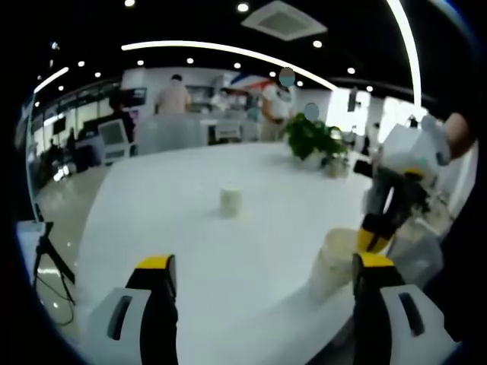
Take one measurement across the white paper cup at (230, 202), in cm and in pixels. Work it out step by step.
Physical size ~ 5.8 cm
Endpoints: (220, 202), (241, 202)
Apparent size = 241 - 220 = 21 px
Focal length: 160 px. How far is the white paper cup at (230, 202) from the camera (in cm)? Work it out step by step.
Distance from the camera = focal length * physical size / apparent size = 160 * 5.8 / 21 = 44.2 cm
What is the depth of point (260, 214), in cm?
46.7
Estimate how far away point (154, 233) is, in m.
0.33
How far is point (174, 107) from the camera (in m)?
1.89
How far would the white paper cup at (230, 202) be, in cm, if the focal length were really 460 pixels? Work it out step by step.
Distance from the camera = focal length * physical size / apparent size = 460 * 5.8 / 21 = 127.0 cm
